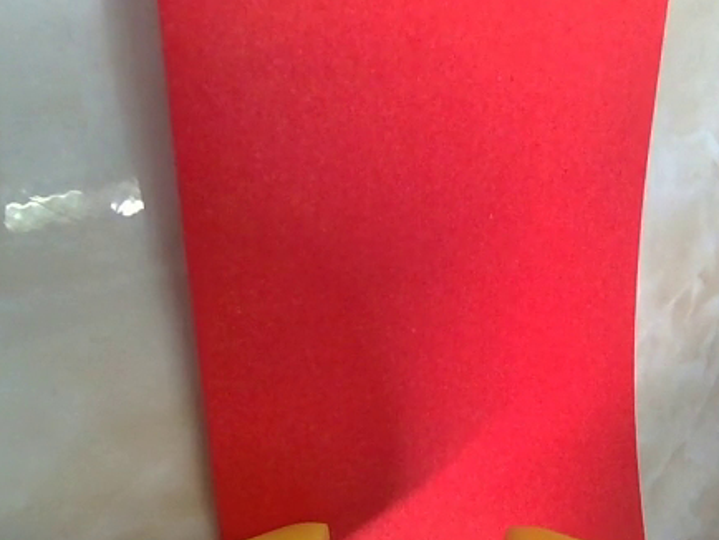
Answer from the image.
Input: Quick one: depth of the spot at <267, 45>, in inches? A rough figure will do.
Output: 3 in
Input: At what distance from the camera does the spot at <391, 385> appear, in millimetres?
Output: 97 mm
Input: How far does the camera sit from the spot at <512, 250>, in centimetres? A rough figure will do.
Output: 11 cm
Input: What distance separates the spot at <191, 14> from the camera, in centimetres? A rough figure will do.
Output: 7 cm
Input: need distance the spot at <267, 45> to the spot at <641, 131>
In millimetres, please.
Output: 82 mm
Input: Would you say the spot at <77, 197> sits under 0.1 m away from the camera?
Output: yes
